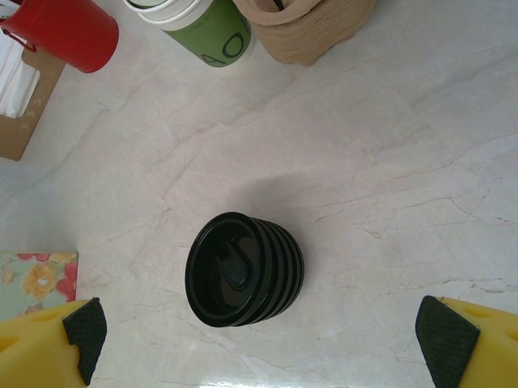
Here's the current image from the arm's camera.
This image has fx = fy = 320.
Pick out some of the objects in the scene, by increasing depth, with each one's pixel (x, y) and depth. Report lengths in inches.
- black cup lid: [225, 268], 10.8 in
- green paper cup: [215, 31], 11.7 in
- floral box: [31, 282], 14.5 in
- red metal bucket: [80, 33], 15.9 in

